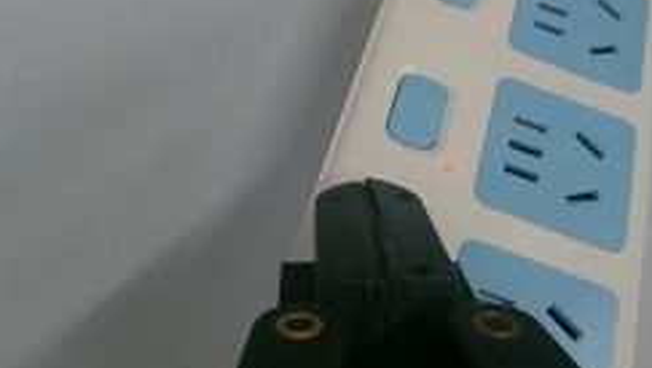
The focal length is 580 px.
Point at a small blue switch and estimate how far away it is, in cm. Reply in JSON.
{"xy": [419, 92], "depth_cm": 13.0}
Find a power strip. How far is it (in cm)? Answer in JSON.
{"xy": [500, 111], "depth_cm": 13.1}
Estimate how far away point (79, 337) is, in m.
0.129
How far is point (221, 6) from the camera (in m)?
0.168
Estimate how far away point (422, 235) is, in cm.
8.6
